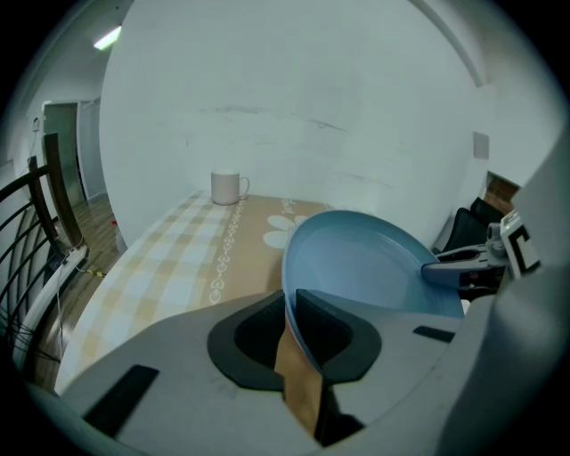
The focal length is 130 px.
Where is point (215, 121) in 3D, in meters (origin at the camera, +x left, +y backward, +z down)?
(0.235, -0.334, -0.338)

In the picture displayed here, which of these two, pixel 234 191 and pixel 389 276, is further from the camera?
pixel 234 191

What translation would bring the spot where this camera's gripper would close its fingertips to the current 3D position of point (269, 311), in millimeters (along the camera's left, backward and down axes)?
(20, 32, 2)

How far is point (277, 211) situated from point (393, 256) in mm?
310

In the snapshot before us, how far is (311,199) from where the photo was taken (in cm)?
52.1

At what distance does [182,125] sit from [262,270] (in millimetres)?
528

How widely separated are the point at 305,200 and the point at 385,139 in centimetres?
42.8

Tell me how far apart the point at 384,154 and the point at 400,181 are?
0.18m

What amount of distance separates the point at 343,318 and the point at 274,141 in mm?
478

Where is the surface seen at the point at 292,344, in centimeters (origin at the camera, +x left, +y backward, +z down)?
(-0.5, -12.6, 13.7)

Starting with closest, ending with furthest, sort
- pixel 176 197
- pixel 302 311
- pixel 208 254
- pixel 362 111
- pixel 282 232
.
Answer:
pixel 302 311
pixel 208 254
pixel 282 232
pixel 362 111
pixel 176 197

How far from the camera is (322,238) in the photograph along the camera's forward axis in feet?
0.56

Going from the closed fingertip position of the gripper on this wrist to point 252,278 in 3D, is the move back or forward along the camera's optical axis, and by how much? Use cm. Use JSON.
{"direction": "forward", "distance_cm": 8.2}

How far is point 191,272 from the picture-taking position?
0.569ft

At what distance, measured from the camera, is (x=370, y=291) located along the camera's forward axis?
0.15 meters

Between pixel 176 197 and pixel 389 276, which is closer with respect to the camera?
pixel 389 276

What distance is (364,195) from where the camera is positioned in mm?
543

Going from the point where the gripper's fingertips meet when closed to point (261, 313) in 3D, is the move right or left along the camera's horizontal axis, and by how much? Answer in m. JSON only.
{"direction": "left", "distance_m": 0.024}

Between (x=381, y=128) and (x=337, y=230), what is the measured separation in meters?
0.54

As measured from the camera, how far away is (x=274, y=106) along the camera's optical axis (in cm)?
33.9

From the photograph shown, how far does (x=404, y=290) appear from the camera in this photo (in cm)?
14.9

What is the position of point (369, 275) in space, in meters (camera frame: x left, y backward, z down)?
(-0.109, -0.159, 0.067)

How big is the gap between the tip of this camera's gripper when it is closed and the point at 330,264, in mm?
65

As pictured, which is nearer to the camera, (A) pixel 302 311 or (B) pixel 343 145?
(A) pixel 302 311

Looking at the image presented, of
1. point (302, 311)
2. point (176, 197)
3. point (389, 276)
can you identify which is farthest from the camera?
point (176, 197)

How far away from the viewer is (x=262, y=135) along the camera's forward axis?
1.259 feet

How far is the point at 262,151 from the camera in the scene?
41.1 cm
